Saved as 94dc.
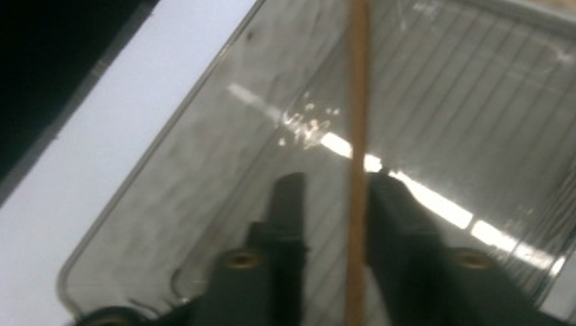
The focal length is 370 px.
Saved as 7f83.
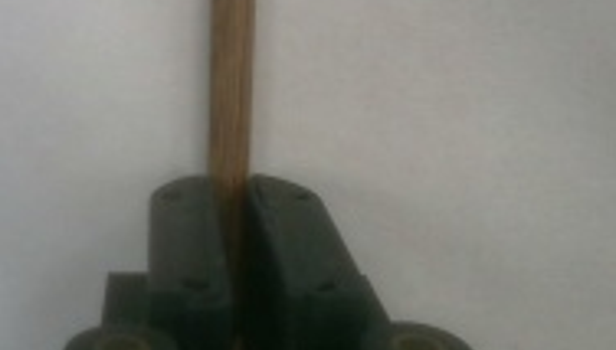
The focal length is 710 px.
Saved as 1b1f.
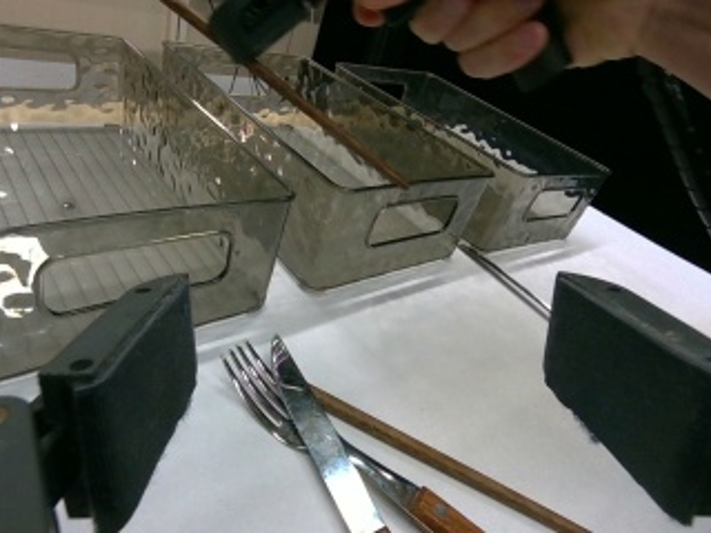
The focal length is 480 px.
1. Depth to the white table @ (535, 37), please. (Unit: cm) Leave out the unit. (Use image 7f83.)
11.5
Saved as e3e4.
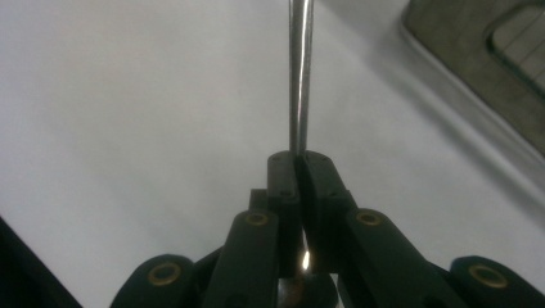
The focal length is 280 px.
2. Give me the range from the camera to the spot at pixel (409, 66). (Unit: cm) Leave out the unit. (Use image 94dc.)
21.8
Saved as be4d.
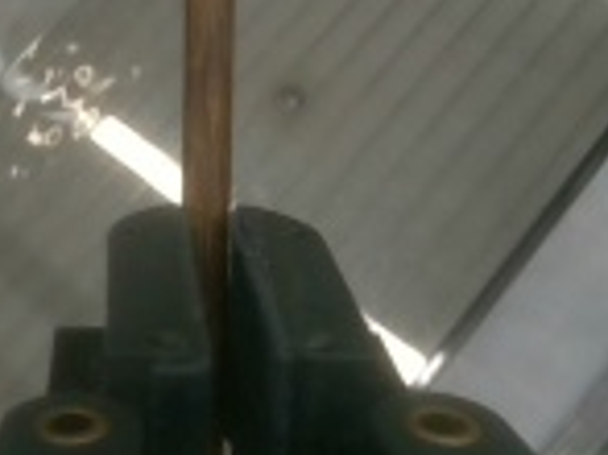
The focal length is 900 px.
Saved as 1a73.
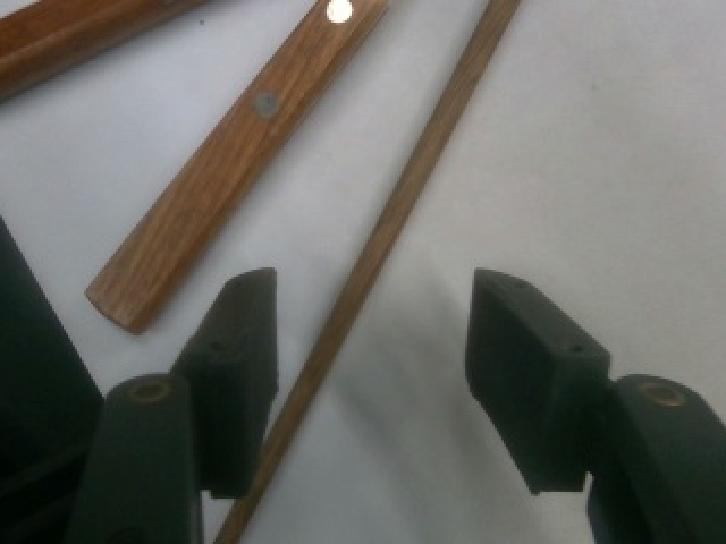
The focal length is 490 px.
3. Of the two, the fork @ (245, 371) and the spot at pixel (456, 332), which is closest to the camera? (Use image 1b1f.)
fork @ (245, 371)
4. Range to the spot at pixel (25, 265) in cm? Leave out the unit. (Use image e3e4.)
16.6
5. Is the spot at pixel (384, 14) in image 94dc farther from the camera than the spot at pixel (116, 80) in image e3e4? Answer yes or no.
Yes.
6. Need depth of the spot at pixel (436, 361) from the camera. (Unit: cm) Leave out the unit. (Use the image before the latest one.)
23.4
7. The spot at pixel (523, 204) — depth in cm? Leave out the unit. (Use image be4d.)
25.3
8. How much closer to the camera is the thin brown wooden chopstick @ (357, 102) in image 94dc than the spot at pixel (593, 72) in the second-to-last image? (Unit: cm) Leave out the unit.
4.9
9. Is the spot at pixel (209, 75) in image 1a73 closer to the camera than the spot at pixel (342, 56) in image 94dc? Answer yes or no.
Yes.
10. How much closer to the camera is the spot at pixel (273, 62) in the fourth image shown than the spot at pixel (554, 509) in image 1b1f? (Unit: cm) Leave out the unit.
7.7
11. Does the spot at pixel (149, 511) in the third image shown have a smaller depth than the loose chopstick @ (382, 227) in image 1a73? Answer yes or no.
No.
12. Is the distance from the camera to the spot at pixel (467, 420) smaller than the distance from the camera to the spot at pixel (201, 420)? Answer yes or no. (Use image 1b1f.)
No.
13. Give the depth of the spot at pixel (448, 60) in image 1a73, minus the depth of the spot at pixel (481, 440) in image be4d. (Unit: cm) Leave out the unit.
5.4
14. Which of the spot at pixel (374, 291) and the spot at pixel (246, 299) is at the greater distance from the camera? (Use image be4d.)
spot at pixel (374, 291)
